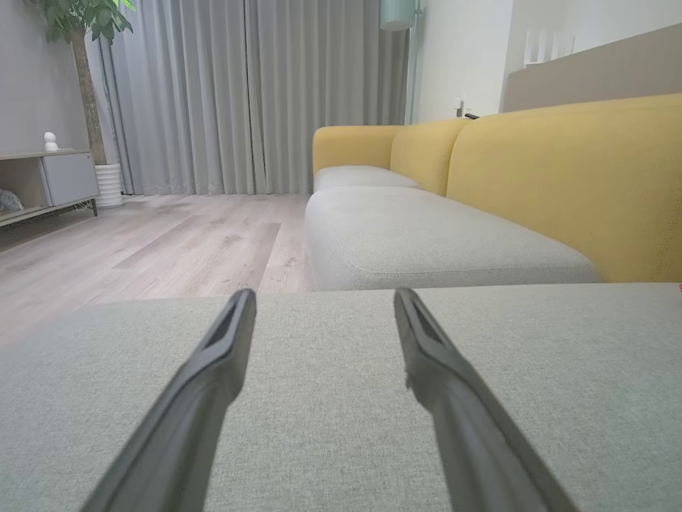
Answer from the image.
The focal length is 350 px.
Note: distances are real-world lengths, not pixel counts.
> How distant is pixel <338, 39> from pixel <58, 37>?
About 234 centimetres.
> Is pixel <213, 286> in excess of 300 centimetres from the lens? Reply YES or NO.
NO
> If I'm looking through this camera, how far away is pixel <329, 259>?
Depth: 83 centimetres.
> Distance of pixel <512, 59> from the lens?
175 centimetres.
> How far off is pixel <338, 39> from whoever took this picture?
About 335 centimetres from the camera.
> Pixel <157, 291> nearer to the lens than pixel <58, 37>? Reply YES or NO.
YES
> Estimate, in the real 3D scene, the distance from pixel <157, 291> to pixel <512, 59>.
My estimate is 196 centimetres.
